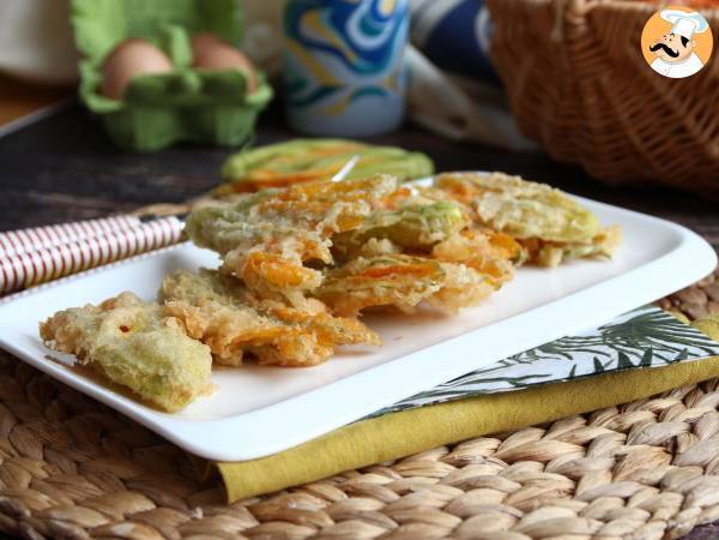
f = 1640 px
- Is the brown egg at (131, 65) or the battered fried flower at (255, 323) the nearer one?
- The battered fried flower.
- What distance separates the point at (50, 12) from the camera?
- Approx. 1.228 m.
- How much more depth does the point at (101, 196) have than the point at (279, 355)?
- Approx. 0.336 m.
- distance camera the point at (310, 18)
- Approx. 1.120 m.
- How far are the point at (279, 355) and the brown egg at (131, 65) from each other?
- Approx. 0.460 m.
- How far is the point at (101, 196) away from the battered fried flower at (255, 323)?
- Approx. 0.361 m.
